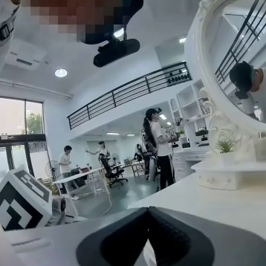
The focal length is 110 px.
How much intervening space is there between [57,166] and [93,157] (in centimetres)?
196.5

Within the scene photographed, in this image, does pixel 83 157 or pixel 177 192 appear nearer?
pixel 177 192

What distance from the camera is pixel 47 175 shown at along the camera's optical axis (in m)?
3.775

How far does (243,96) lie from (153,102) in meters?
3.634

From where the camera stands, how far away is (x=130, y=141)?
5524 millimetres

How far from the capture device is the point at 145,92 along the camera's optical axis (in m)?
4.081

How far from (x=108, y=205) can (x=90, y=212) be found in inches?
14.94

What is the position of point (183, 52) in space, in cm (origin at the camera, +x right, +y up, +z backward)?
(187.9, 330.6, -384.7)

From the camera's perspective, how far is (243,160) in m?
0.268

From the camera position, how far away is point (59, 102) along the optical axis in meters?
5.516

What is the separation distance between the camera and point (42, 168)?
3.933 meters

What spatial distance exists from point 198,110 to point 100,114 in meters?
3.924

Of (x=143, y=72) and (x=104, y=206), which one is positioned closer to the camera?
(x=104, y=206)

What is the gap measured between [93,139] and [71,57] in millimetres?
4051

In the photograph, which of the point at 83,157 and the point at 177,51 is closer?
the point at 177,51

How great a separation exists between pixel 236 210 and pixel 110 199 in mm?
2686

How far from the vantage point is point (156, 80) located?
3.905 meters

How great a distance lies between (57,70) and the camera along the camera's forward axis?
4211mm

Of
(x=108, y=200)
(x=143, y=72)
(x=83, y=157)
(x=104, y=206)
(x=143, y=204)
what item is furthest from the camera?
(x=83, y=157)

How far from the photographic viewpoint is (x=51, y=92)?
5.009 m

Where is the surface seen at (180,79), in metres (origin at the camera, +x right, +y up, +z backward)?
(1.607, 1.897, -3.593)

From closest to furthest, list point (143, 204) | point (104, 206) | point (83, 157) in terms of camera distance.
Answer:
1. point (143, 204)
2. point (104, 206)
3. point (83, 157)

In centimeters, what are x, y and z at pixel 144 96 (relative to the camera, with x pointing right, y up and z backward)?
(39.3, 132.3, -398.9)
